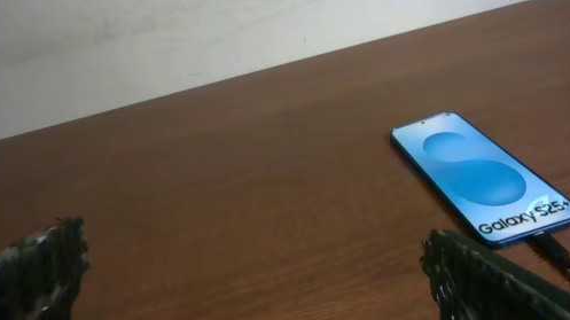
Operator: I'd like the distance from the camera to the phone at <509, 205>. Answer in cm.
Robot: roughly 28.3 cm
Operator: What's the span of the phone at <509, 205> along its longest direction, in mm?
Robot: roughly 157 mm
